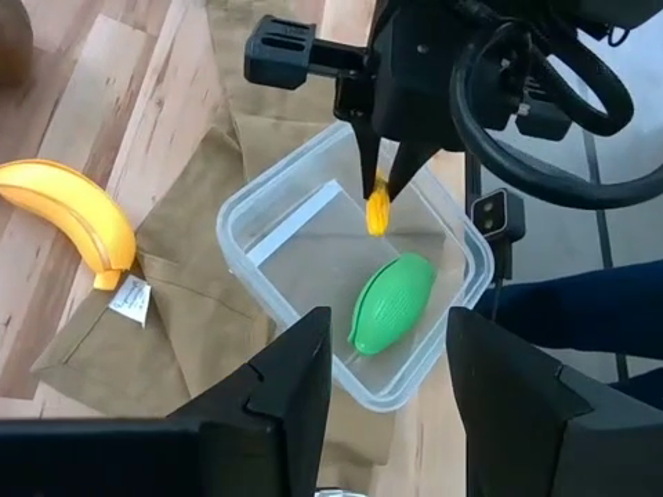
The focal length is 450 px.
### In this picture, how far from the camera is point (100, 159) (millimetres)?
~321 millimetres

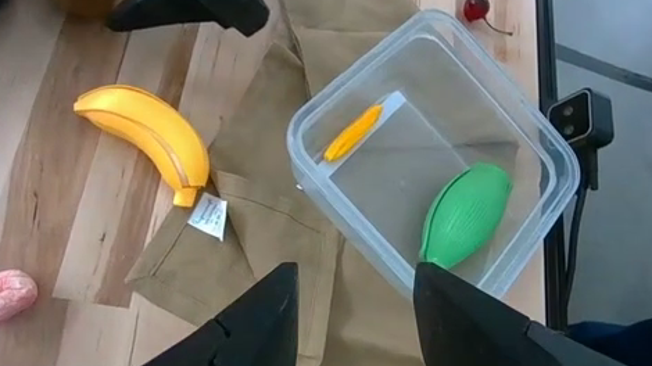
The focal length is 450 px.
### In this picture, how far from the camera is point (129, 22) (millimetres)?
~288 millimetres

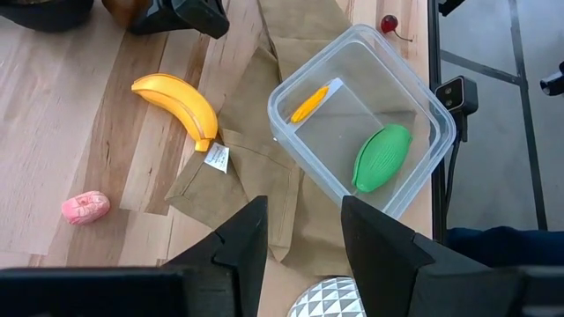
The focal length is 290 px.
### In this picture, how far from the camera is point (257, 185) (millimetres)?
~294 millimetres

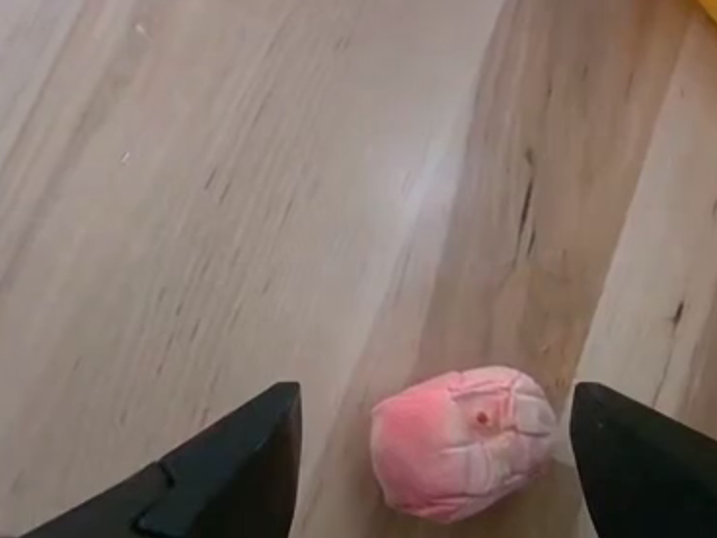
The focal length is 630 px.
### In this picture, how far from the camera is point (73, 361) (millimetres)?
~117 millimetres

